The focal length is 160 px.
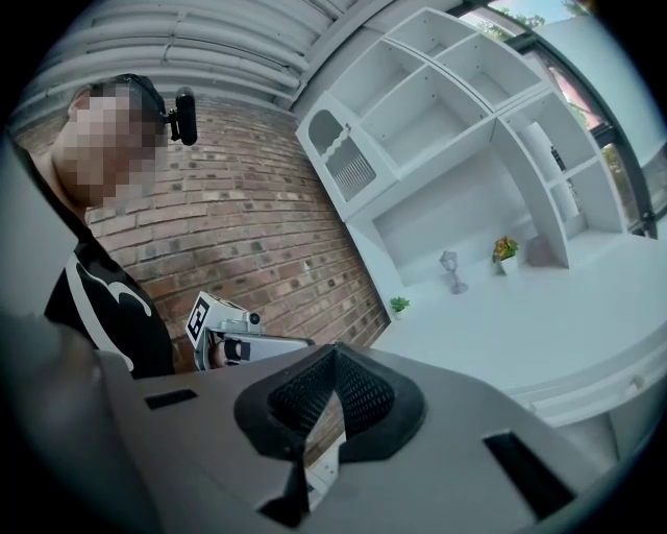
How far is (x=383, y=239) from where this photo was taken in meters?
0.911

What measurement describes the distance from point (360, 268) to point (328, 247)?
0.229m

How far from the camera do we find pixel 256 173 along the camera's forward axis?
0.650m

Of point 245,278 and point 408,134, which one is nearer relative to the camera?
point 245,278

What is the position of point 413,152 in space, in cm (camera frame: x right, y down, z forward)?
(39.2, -56.5, 64.0)

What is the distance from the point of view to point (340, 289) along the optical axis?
2.407ft

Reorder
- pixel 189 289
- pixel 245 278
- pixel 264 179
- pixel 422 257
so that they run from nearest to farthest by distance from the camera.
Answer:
pixel 189 289 < pixel 245 278 < pixel 264 179 < pixel 422 257

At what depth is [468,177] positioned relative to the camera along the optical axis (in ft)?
1.822

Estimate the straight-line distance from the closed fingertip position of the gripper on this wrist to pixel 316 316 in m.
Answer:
0.519

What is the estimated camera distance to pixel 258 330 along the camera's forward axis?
21.8 centimetres

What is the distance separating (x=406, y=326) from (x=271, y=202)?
77.6cm

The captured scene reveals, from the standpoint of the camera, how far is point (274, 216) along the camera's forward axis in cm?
63.9

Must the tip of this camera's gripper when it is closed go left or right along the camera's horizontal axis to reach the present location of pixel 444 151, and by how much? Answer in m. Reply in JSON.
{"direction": "right", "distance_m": 0.373}

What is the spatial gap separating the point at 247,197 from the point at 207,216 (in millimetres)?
188

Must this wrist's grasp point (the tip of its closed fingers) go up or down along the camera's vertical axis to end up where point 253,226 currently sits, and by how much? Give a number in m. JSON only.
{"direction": "up", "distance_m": 0.204}

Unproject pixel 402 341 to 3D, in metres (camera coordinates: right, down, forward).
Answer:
(0.233, 0.258, 0.485)

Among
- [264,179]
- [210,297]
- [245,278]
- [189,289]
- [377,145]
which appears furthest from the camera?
[264,179]

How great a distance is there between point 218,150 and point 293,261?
652 mm

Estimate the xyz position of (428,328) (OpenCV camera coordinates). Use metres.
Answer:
(0.325, 0.214, 0.477)

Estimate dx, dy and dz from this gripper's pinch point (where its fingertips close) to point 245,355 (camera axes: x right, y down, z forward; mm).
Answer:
(-93, 47, 43)

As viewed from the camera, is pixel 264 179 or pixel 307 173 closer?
pixel 264 179

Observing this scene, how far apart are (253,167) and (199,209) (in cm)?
36.3

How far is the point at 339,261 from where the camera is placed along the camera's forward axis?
2.617 ft

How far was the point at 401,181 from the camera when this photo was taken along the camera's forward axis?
0.526 metres

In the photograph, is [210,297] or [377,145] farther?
[377,145]

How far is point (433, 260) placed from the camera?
757 mm

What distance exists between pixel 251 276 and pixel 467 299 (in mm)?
795
